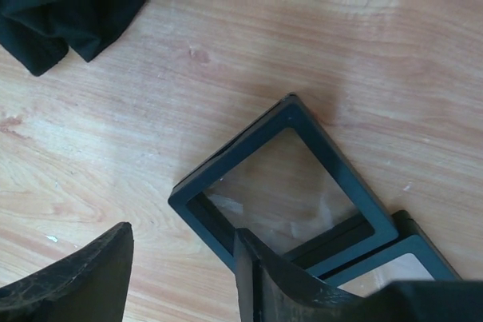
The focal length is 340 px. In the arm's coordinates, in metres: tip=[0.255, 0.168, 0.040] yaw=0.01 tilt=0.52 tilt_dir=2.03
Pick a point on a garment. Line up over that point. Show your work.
Garment: at (37, 27)
Going straight down, the gripper lands at: (185, 224)
Error right in the image ≈ -0.049 m
Error up in the image ≈ 0.081 m
Image right, in the arm's axes = (cos(yaw), sin(yaw)) = (cos(0.01), sin(0.01)) = (1.000, 0.010)
Image up, in the arm's axes = (-sin(yaw), cos(yaw)) = (-0.010, 1.000)
Move = error right × image right + error up × image up = -0.049 × (1.000, 0.010) + 0.081 × (-0.010, 1.000) = (-0.050, 0.081) m
Goal = tip + move = (0.255, 0.168) + (-0.050, 0.081) = (0.205, 0.249) m
Distance to move = √((-0.050)² + 0.081²) = 0.095 m
Lined up before moving (within 0.02 m)? 0.095 ≥ 0.02, so no
